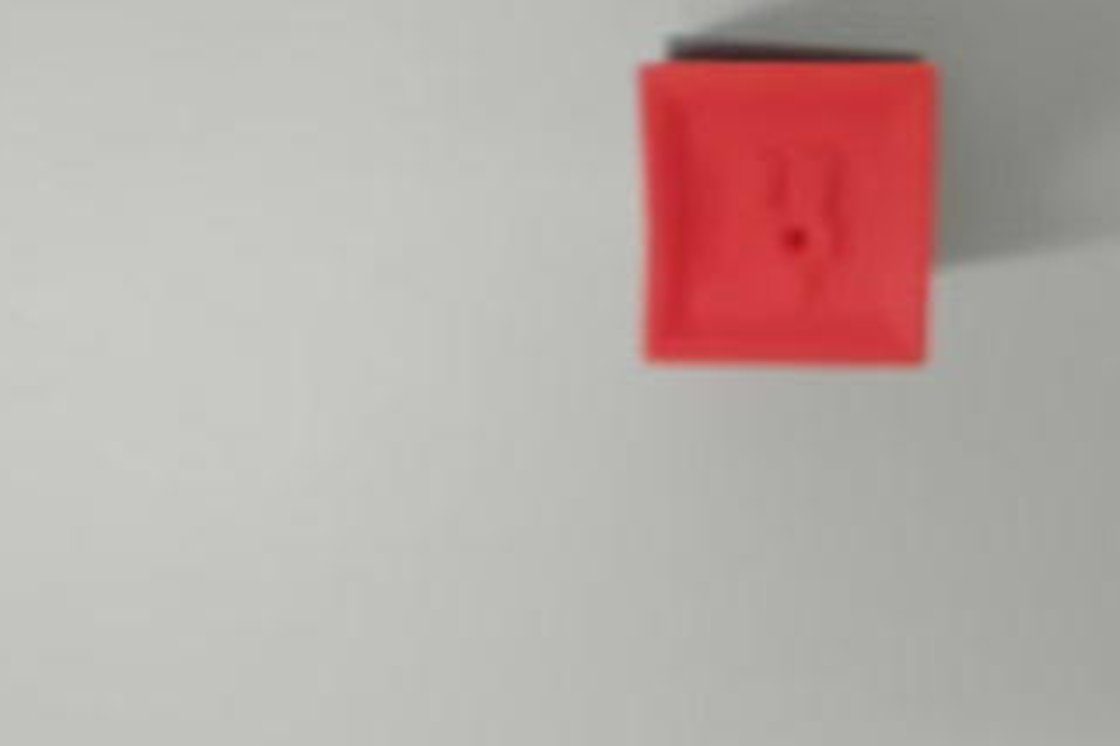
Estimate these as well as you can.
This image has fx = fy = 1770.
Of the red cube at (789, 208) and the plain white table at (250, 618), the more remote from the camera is the plain white table.
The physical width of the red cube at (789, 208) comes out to 5.3 cm.
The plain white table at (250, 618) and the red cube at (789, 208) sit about 20.6 cm from each other.
